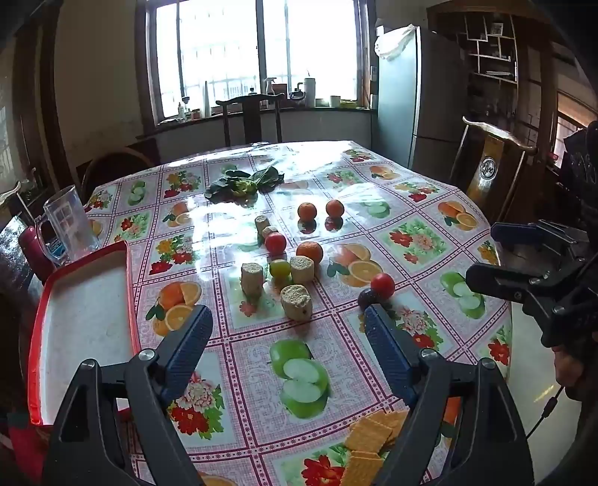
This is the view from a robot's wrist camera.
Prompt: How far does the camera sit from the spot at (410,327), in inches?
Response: 9.0

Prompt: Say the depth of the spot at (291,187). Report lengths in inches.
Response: 20.1

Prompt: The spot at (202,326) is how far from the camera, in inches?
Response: 4.0

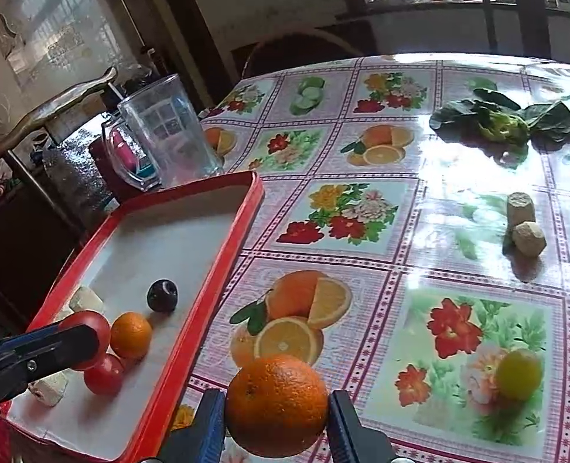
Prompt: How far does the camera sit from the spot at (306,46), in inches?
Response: 65.0

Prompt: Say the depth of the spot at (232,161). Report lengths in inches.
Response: 19.5

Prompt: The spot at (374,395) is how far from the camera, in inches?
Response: 6.8

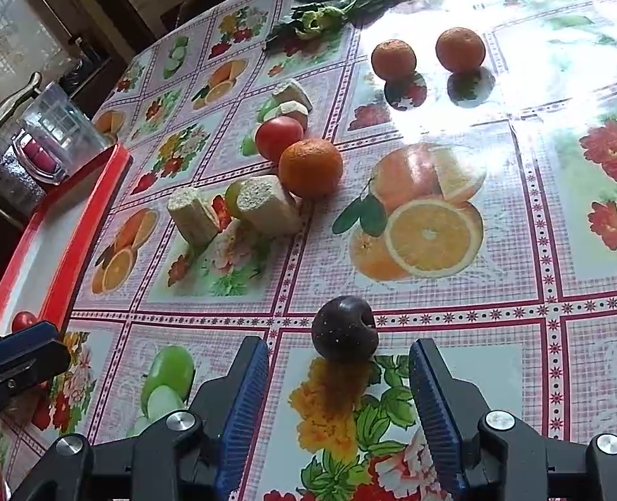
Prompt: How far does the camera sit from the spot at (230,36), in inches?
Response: 19.3

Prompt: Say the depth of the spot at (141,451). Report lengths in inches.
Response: 2.7

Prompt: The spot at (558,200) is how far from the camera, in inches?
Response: 5.9

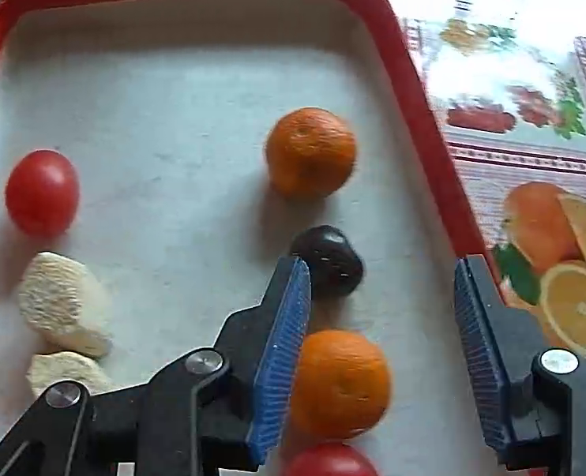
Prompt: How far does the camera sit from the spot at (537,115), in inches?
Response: 9.4

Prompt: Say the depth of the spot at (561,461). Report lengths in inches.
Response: 2.3

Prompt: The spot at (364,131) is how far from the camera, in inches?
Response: 8.6

